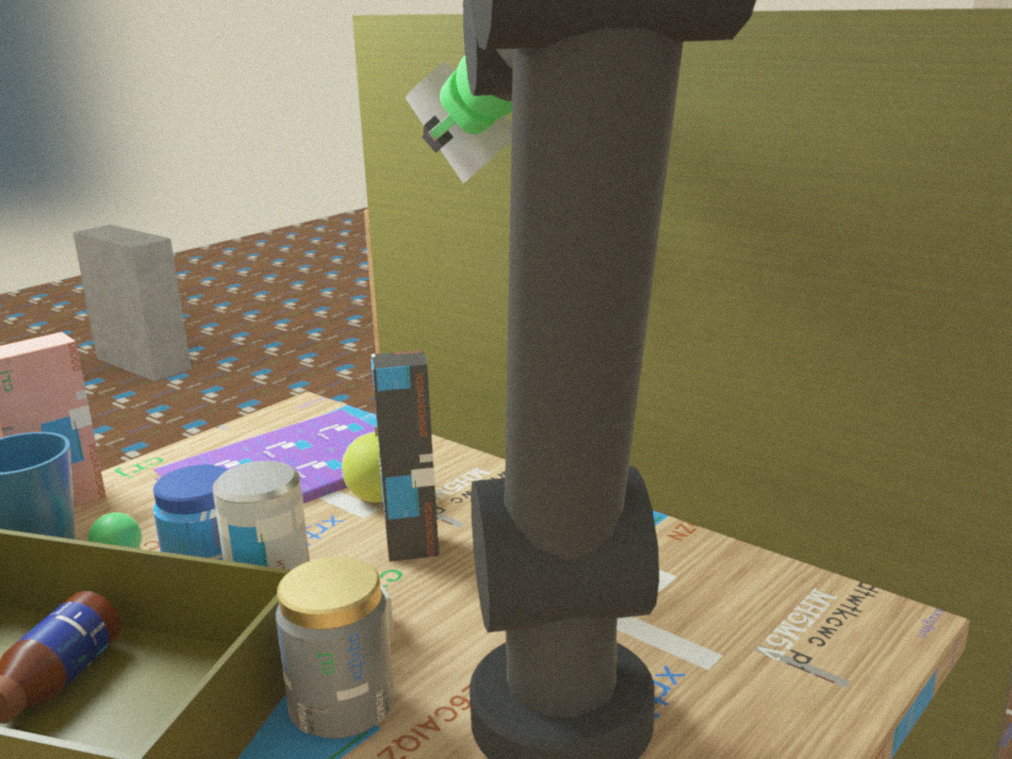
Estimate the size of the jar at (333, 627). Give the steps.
Physical span ≈ 11.9 cm
Edges: (324, 558), (348, 736)
Apparent span = √((348 − 324)² + (736 − 558)²) = 180 px
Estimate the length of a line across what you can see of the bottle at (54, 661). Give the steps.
Physical span ≈ 4.6 cm
Edges: (29, 631), (70, 681)
Apparent span = √((70 − 29)² + (681 − 631)²) = 65 px
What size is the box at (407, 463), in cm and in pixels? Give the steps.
Physical span ≈ 18.7 cm
Edges: (398, 352), (415, 558)
Apparent span = √((415 − 398)² + (558 − 352)²) = 207 px
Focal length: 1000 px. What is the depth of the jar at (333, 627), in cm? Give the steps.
Depth = focal length × physical span ÷ apparent span = 1000 × 11.9 ÷ 180 = 66.1 cm
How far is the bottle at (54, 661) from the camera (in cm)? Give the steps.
Depth = focal length × physical span ÷ apparent span = 1000 × 4.6 ÷ 65 = 70.8 cm
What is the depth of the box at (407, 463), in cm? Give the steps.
Depth = focal length × physical span ÷ apparent span = 1000 × 18.7 ÷ 207 = 90.3 cm
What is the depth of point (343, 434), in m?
1.11
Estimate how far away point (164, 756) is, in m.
0.58
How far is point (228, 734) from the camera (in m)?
0.65
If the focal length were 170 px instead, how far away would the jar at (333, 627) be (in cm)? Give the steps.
Depth = focal length × physical span ÷ apparent span = 170 × 11.9 ÷ 180 = 11.2 cm
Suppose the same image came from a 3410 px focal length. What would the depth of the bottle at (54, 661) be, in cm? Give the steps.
Depth = focal length × physical span ÷ apparent span = 3410 × 4.6 ÷ 65 = 241.3 cm
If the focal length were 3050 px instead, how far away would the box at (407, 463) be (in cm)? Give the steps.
Depth = focal length × physical span ÷ apparent span = 3050 × 18.7 ÷ 207 = 275.5 cm
